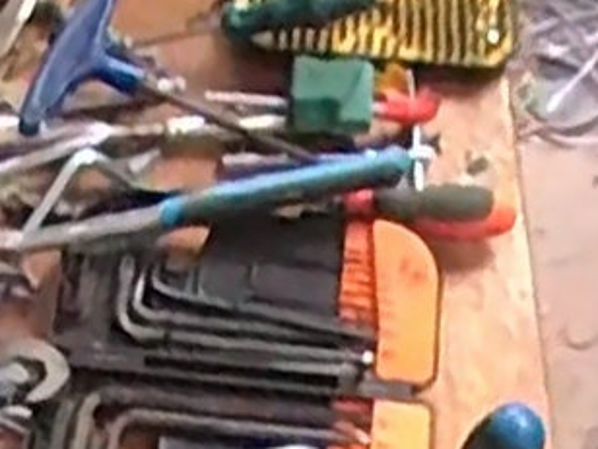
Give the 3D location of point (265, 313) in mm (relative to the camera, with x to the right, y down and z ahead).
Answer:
(-19, 51, 782)

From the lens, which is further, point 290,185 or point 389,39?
point 389,39

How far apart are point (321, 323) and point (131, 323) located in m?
0.11

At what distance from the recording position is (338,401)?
759mm

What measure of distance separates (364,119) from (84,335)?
0.22 meters

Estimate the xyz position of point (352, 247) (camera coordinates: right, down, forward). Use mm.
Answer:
(32, 14, 797)

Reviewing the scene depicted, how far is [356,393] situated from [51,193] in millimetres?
223

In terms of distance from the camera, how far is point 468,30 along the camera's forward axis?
0.90m

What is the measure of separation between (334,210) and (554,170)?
1.03 metres

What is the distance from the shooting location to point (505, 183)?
84.1cm

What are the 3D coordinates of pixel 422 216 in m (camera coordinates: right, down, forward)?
(0.074, -0.005, 0.808)

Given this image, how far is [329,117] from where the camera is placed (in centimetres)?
83.0

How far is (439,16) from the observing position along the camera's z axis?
896 mm

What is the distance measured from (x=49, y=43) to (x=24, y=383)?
0.24 meters

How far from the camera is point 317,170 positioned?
2.628ft

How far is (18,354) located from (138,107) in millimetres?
182

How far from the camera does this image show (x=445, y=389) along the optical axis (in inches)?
30.62

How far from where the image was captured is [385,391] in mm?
764

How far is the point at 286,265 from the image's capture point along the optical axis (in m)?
0.79

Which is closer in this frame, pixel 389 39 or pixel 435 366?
pixel 435 366
